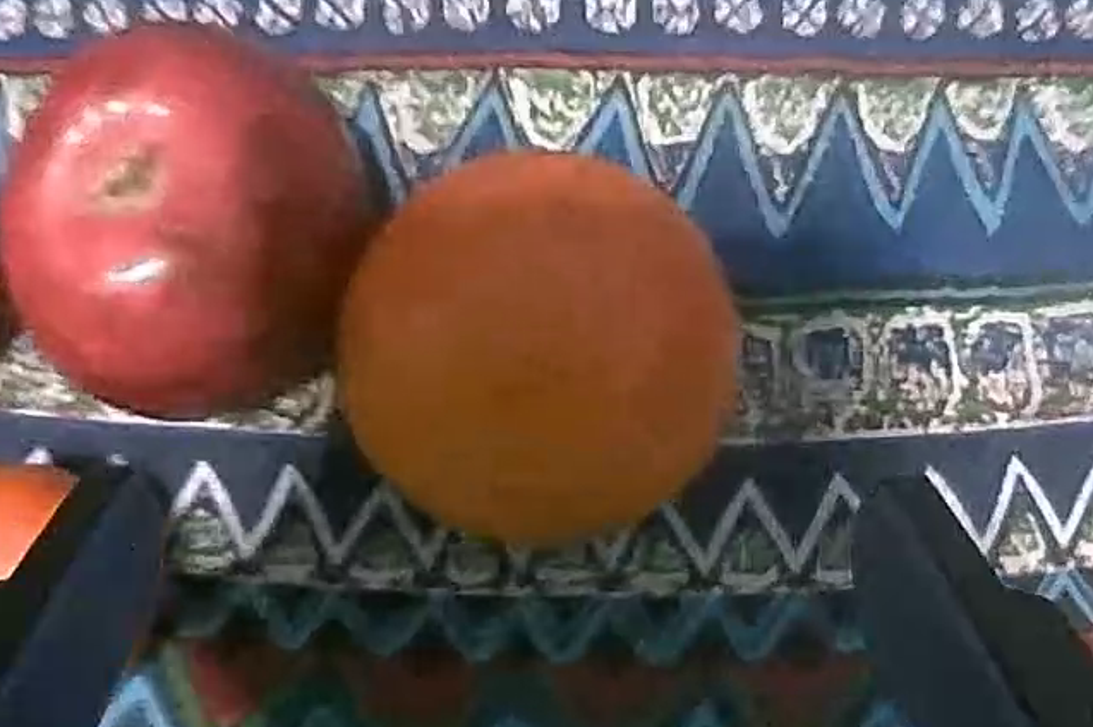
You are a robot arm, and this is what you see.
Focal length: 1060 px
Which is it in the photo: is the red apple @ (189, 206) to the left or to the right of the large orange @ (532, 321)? Left
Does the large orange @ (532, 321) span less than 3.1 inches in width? Yes
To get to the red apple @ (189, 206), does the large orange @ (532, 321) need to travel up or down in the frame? Up
